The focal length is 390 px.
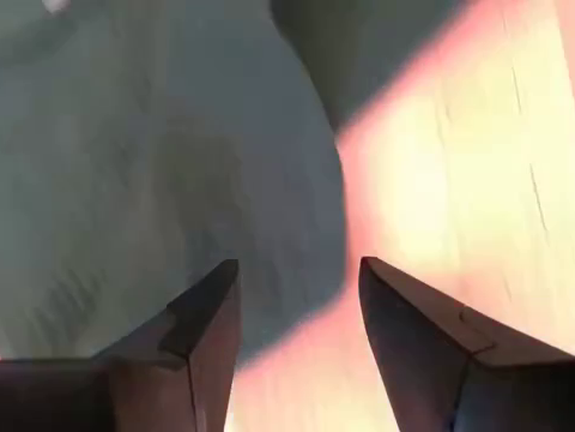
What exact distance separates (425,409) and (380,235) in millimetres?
83

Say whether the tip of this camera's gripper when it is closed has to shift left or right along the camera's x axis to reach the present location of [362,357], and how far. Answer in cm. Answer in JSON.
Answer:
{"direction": "right", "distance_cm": 2.4}

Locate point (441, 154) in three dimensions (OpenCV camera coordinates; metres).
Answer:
(0.058, -0.023, 0.150)

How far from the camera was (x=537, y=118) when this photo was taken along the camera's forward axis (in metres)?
0.146

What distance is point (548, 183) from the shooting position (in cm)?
14.5

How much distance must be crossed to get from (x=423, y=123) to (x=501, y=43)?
0.130 ft

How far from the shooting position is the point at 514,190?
14.6 centimetres

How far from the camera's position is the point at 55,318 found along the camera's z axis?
0.509 ft

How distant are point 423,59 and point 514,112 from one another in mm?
39

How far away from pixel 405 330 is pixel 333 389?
81 mm

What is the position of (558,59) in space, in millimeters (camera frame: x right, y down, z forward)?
(97, -56, 145)

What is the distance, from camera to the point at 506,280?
14.4 cm

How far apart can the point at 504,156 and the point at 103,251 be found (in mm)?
161

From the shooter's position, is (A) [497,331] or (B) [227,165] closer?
(A) [497,331]

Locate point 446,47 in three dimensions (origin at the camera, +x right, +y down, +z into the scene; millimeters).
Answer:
(61, -65, 153)

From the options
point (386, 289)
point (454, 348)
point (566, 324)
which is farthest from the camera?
point (566, 324)

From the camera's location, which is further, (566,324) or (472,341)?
(566,324)

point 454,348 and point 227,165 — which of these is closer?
point 454,348

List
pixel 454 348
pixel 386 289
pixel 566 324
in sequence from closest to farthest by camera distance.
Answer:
pixel 454 348
pixel 386 289
pixel 566 324

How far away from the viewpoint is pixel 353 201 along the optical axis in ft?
0.500

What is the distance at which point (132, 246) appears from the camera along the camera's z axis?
15.7 centimetres

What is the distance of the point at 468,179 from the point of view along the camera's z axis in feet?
0.488

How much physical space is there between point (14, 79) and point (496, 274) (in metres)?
0.215

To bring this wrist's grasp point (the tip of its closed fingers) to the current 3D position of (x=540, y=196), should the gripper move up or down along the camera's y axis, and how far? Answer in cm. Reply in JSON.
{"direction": "up", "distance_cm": 2.6}

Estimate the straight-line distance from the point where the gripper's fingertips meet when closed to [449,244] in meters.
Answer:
0.069

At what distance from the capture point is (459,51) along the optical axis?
15.2 cm

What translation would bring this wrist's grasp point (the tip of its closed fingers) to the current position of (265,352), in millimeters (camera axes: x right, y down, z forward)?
(-12, 34, 41)
